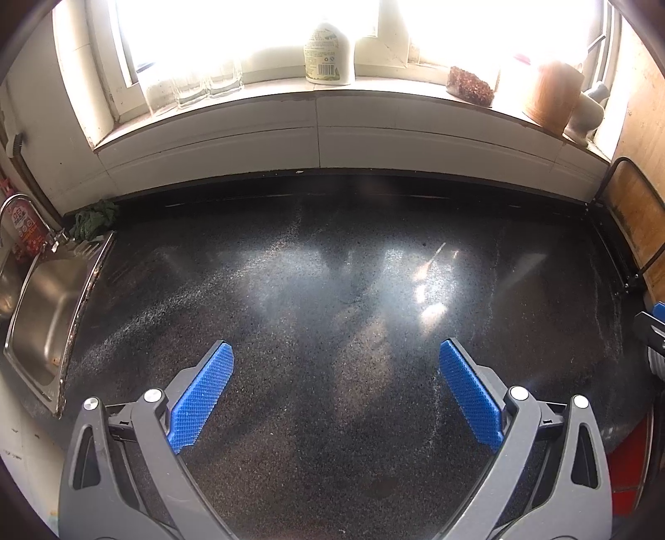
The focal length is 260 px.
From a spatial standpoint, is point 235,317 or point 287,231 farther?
point 287,231

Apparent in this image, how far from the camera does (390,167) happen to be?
38.7 cm

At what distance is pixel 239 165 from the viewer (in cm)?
38.0

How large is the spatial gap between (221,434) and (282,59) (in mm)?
518

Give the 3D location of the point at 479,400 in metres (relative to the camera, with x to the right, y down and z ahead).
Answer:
(0.050, 0.045, 0.069)

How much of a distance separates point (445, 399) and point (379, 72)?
1.543 ft

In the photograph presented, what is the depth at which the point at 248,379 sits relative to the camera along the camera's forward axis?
250 mm

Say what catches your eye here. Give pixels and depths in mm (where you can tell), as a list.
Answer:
- white bottle (328, 54): 252 mm
- green crumpled wad (94, 216)
- steel sink (42, 315)
- dark speckled countertop (332, 270): 329 mm

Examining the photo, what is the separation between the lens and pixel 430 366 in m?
0.254

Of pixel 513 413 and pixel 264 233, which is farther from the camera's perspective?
pixel 264 233

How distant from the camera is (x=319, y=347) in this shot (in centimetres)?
27.2

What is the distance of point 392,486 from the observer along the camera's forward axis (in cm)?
18.2

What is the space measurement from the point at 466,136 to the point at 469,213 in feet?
0.441

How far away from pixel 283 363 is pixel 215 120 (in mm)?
350

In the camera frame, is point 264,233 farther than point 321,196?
No

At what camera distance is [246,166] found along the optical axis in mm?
381

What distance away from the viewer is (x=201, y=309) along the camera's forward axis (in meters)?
0.298

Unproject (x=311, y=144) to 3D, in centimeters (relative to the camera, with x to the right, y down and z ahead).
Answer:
(-3.4, -18.9, 35.5)
